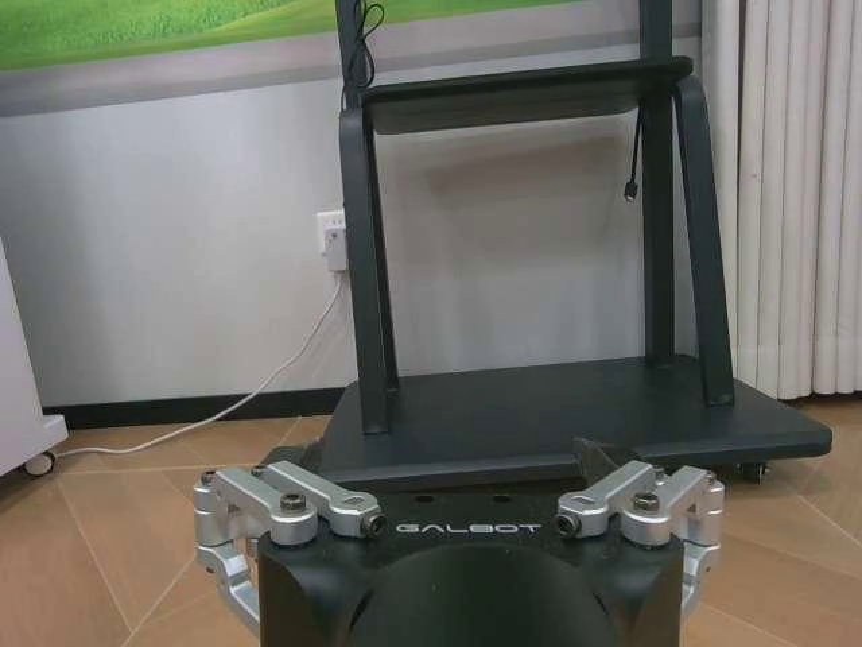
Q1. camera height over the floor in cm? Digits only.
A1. 41

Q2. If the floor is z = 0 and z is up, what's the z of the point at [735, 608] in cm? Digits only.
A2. 0

